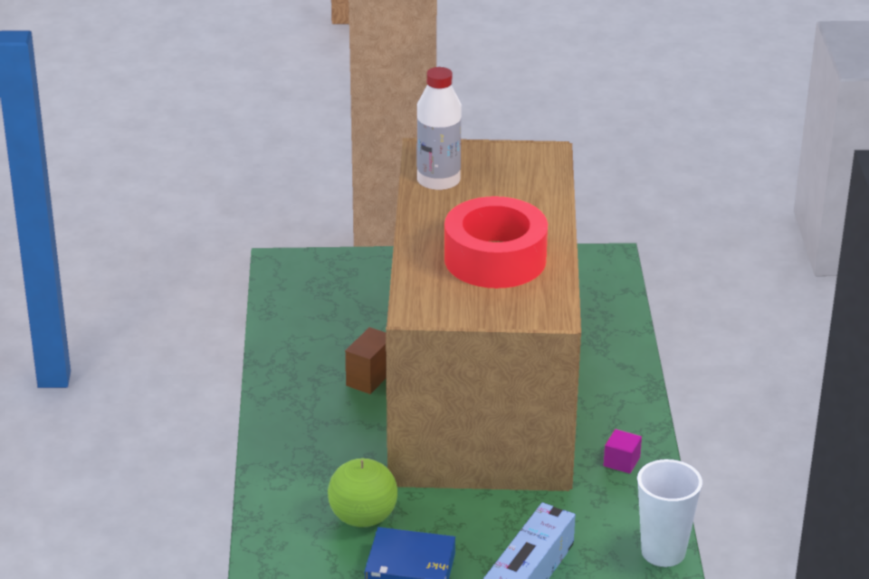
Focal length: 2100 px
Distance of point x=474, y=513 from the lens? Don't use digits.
Two hundred thirty-five centimetres.
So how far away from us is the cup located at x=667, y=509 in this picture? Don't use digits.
Two hundred twenty-two centimetres.
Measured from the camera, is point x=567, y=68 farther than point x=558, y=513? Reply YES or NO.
YES.
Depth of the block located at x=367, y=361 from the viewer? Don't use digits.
Two hundred fifty centimetres.
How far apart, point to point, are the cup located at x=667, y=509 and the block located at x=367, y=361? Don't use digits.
Forty-six centimetres.
